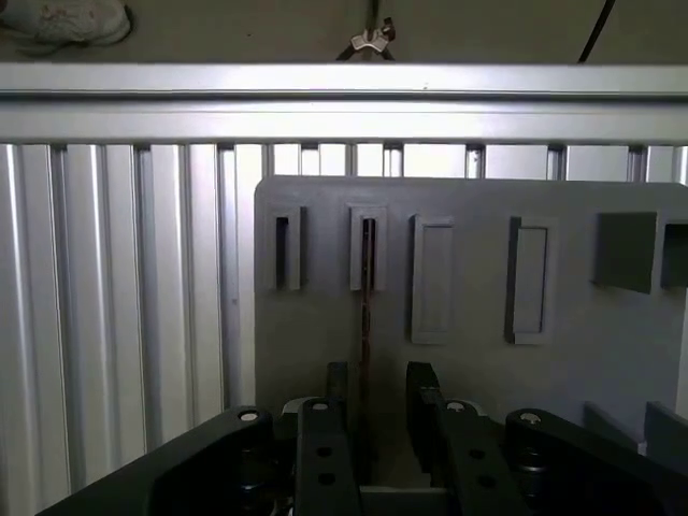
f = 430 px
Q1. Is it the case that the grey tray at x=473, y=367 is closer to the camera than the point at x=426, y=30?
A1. yes

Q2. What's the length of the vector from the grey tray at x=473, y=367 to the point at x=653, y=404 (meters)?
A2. Looks like 0.090 meters.

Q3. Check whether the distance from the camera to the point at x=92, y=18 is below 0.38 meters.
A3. no

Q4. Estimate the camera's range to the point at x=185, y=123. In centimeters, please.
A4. It's 20.0 centimeters away.

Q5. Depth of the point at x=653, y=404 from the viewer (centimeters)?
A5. Its depth is about 20.4 centimeters.

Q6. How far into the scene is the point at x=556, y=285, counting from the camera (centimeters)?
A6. Looks like 20.0 centimeters.

